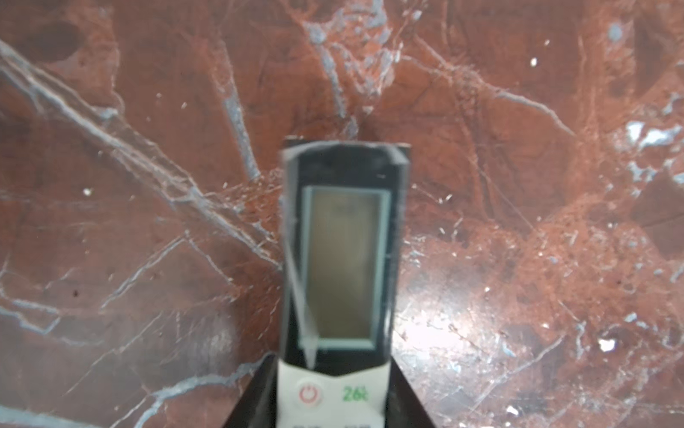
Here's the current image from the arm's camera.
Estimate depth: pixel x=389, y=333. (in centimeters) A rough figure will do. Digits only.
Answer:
7
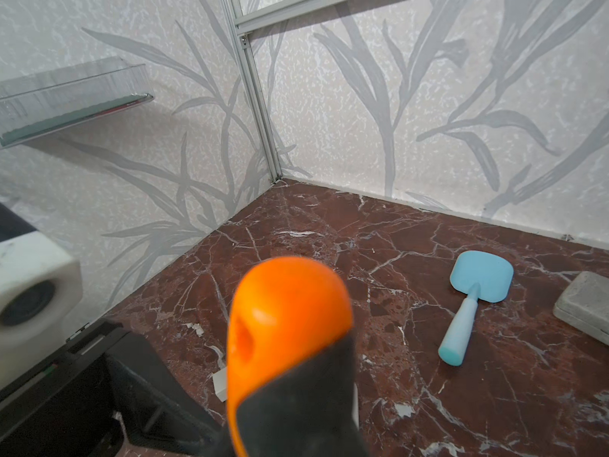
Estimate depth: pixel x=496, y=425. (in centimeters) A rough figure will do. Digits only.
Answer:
29
